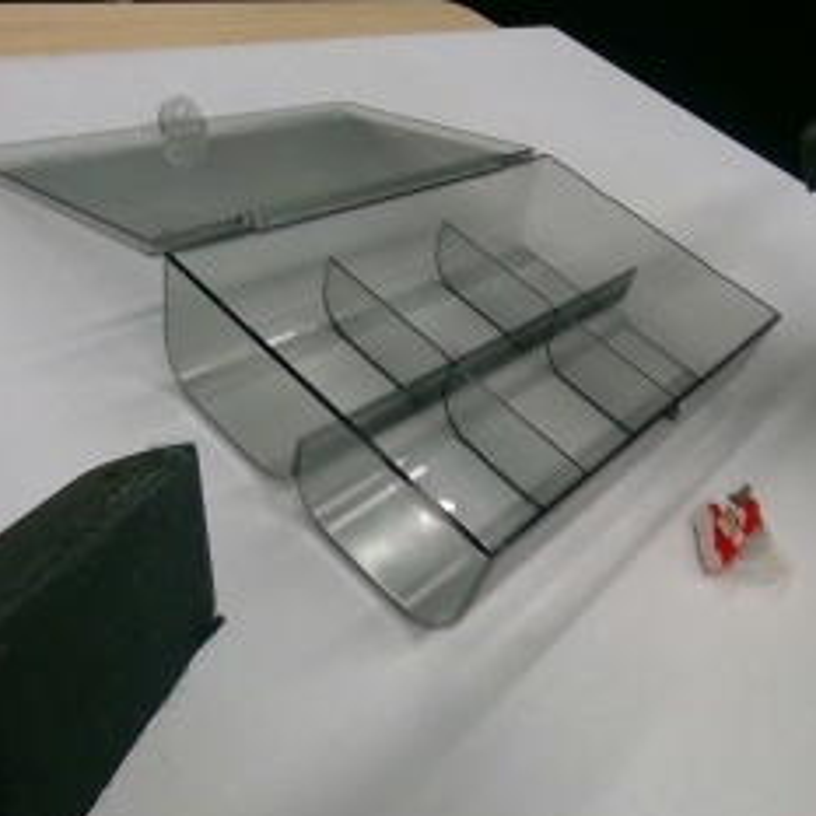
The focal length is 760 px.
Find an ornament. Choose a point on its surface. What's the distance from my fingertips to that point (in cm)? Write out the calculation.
Where the fingertips would meet: at (576, 471), depth ≈ 11.4 cm
Ornament: at (730, 527), depth ≈ 24.9 cm
Ahead = object depth - fingertip depth = 24.9 - 11.4 = 13.5 cm
Right of the fingertips ≈ 6.2 cm
Down from the fingertips ≈ 2.7 cm
Straight-line distance = sqrt(ahead^2 + right^2 + down^2) = sqrt(13.5^2 + 6.2^2 + 2.7^2) = 15.1 cm
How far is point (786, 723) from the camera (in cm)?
22.1
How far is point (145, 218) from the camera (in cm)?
26.8
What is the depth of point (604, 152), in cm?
46.4
